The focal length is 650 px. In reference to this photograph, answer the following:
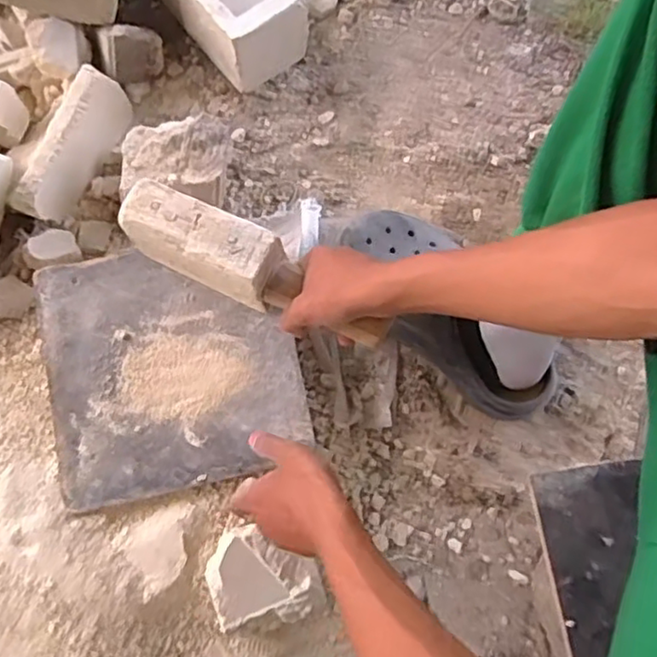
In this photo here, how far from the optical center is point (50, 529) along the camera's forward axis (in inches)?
23.24

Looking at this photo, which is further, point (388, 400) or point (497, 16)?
point (497, 16)

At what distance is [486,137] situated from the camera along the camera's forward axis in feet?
2.462

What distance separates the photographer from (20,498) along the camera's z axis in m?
0.603

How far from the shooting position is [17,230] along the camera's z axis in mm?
732

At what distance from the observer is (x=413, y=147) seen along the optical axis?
758mm

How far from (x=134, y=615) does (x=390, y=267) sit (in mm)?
389

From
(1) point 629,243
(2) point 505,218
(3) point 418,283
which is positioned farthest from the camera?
(2) point 505,218

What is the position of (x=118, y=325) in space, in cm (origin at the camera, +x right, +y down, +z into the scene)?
(-20.7, -0.3, 64.6)

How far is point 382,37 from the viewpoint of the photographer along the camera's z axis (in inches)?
30.88

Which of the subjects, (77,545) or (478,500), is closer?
(77,545)

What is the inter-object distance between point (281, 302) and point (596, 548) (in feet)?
1.103

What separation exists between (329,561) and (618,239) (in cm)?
27.3

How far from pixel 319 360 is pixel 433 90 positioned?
0.352m

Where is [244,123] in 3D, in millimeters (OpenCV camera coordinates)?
(-98, -241, 776)

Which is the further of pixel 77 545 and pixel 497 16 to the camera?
pixel 497 16

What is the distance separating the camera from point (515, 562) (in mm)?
656

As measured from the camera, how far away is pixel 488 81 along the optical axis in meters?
0.772

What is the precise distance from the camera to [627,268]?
37.0cm

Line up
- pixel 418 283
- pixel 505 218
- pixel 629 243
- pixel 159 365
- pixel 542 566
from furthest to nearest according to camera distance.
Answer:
pixel 505 218 > pixel 159 365 > pixel 542 566 > pixel 418 283 > pixel 629 243

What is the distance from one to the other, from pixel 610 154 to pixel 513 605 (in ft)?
1.469

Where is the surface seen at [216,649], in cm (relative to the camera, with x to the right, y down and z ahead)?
(-10.3, 29.8, 60.5)

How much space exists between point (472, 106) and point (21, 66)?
519 mm
